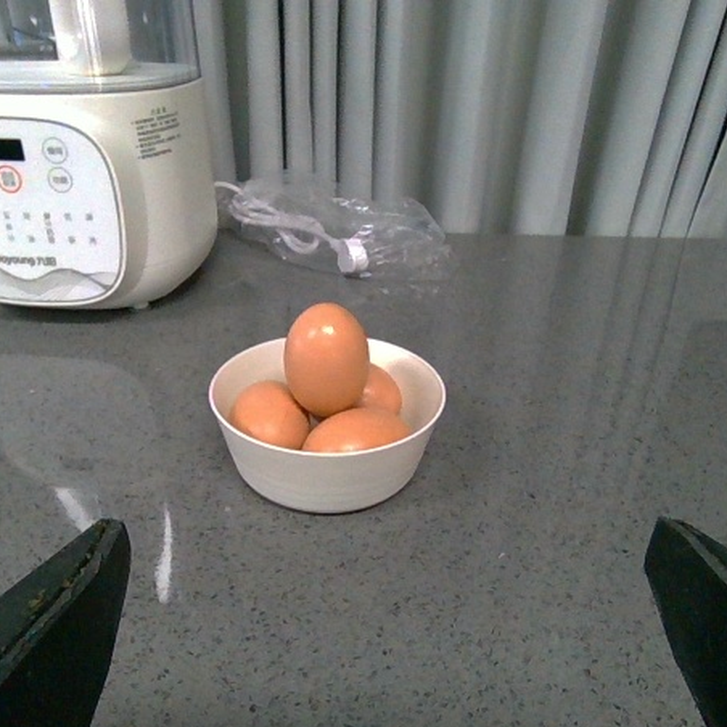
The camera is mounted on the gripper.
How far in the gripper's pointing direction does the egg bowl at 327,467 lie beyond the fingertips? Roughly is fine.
Around 0.15 m to go.
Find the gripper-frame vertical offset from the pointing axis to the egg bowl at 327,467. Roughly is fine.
Go 0.10 m down.
